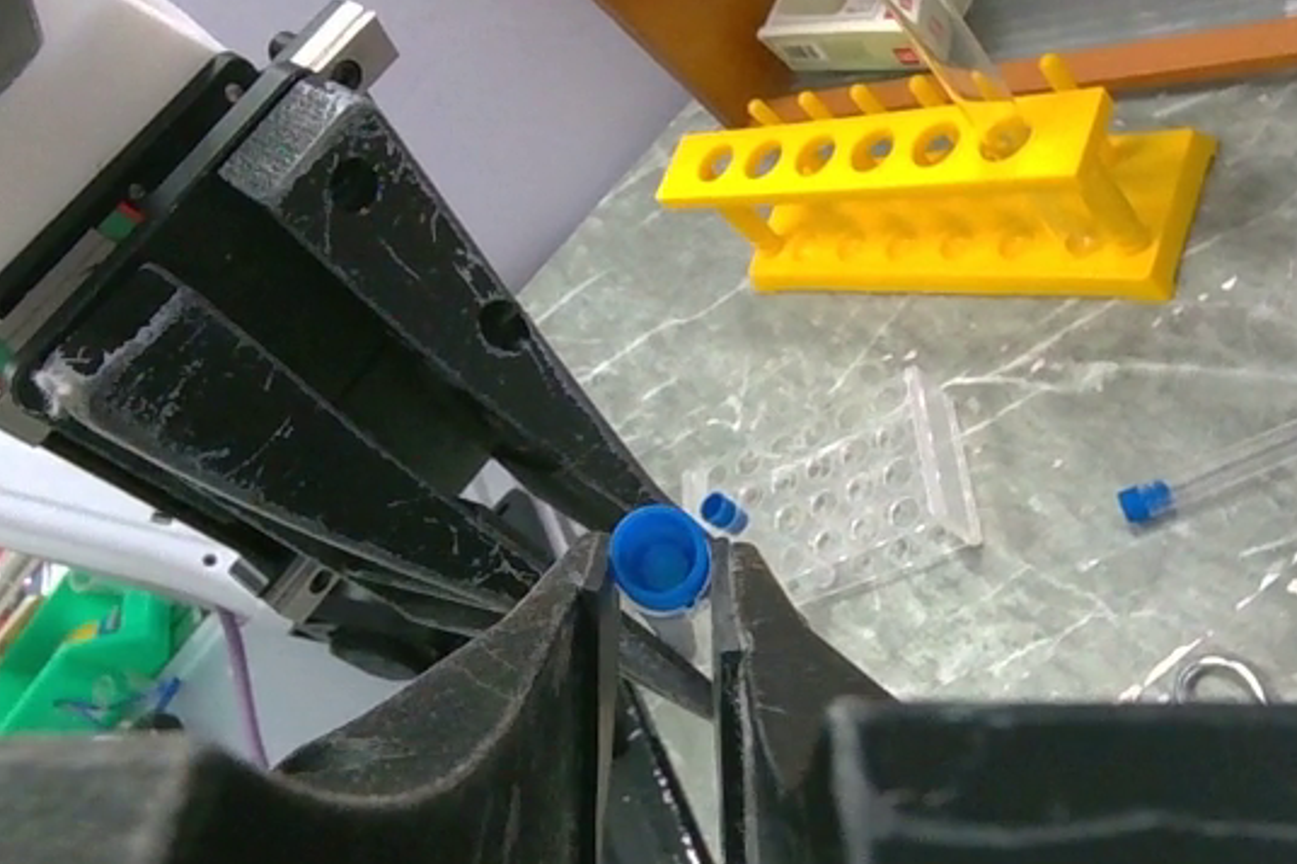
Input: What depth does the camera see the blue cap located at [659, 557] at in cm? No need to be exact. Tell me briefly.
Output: About 13 cm from the camera.
